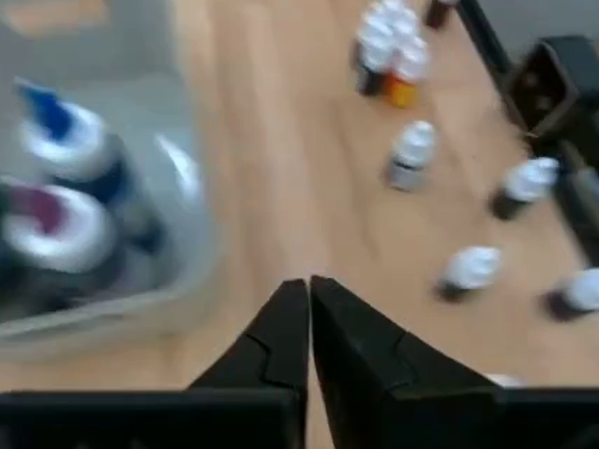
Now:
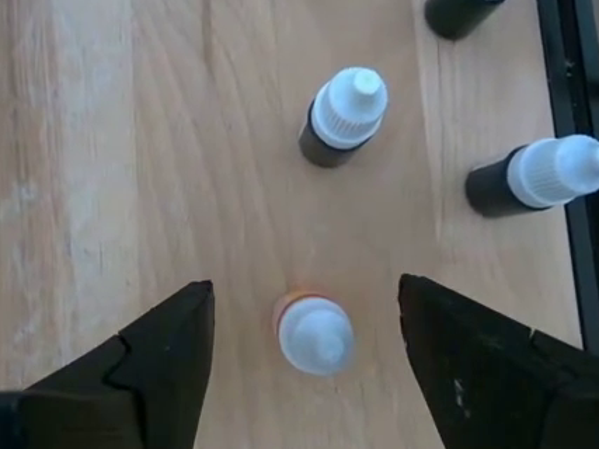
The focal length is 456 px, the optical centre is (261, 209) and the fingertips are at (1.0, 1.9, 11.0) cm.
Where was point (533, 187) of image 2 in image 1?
[583, 298]
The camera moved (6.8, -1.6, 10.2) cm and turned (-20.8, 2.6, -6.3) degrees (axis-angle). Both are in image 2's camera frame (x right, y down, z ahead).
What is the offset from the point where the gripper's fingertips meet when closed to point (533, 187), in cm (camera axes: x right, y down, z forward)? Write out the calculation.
In image 1: (583, 298)
Lens distortion: small, but the point shifts too little to triangulate reliably
Depth: about 11.3 cm
Right of the camera = (x - centre x) * depth / focal length = (533 - 261) * 11.3 / 456 = 6.7 cm
Down from the camera = (y - centre y) * depth / focal length = (187 - 209) * 11.3 / 456 = -0.5 cm
From the fingertips = (right, down, depth) - fingertips = (6.7, -0.5, 11.3) - (1.0, 1.9, 11.0) = (5.7, -2.4, 0.3) cm
Between the fingers? no
